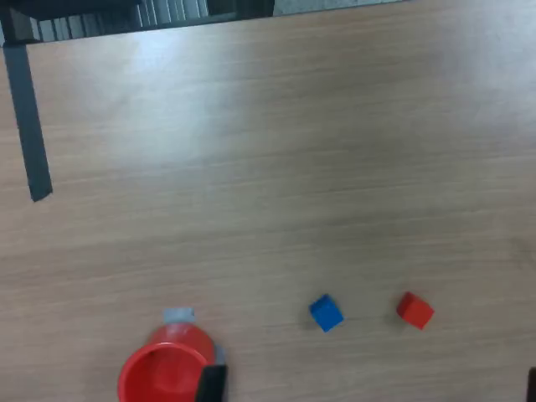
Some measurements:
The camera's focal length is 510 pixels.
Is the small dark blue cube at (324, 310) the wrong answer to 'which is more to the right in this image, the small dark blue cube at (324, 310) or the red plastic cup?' no
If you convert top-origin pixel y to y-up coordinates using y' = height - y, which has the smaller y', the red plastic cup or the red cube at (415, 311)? the red plastic cup
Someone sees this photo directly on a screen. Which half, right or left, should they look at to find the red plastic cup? left
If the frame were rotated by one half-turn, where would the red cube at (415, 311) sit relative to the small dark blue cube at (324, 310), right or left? left
